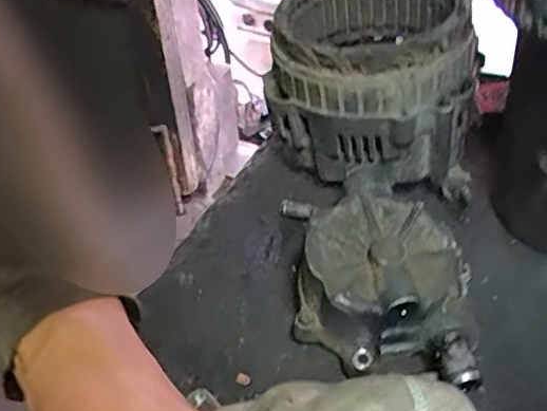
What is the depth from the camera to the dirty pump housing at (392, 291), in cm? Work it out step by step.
Edges: (292, 322), (475, 322)
Real size across the view ≈ 9.6 cm
Apparent size = 475 - 292 = 183 px
Focal length ≈ 600 px
Depth = focal length × real size / apparent size = 600 × 9.6 / 183 = 31.5 cm
